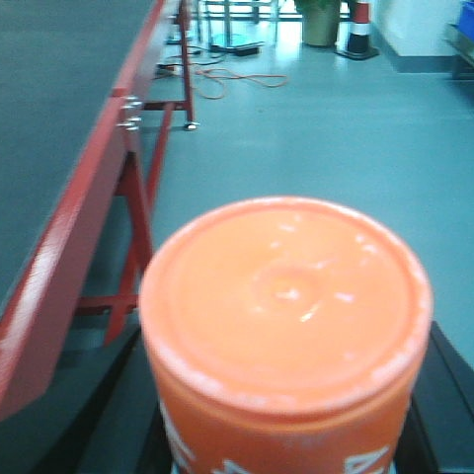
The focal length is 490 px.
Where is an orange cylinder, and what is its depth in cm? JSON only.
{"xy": [286, 297], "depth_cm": 8.9}
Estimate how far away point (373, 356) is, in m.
0.078
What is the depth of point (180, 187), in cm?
197.9
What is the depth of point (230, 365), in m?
0.078
